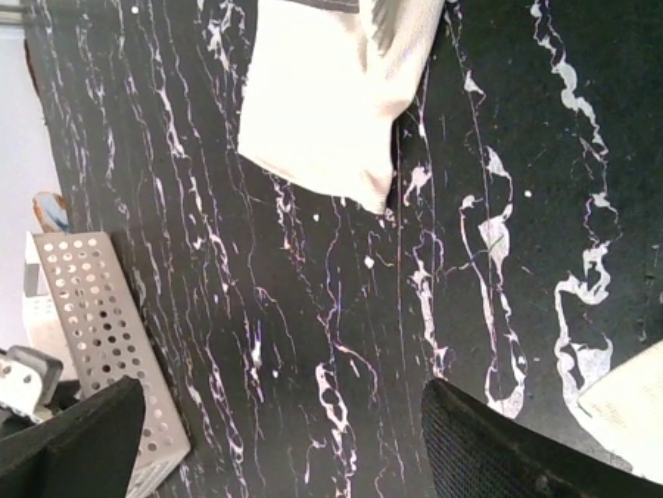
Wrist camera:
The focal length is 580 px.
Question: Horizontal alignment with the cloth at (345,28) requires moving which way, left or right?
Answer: right

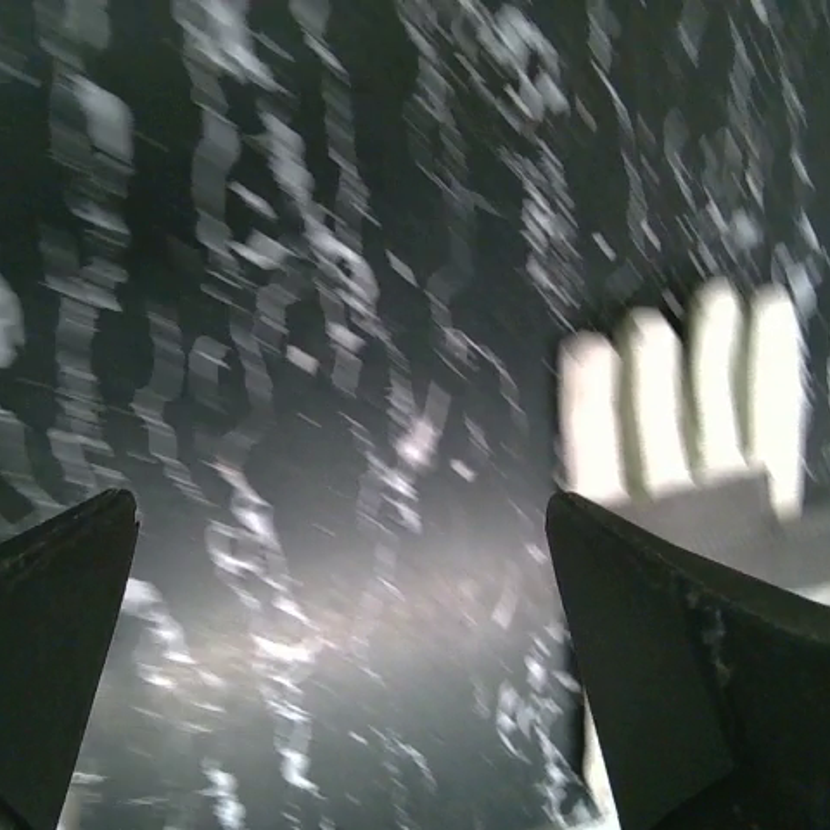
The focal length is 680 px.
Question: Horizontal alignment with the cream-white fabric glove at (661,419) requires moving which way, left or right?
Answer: right

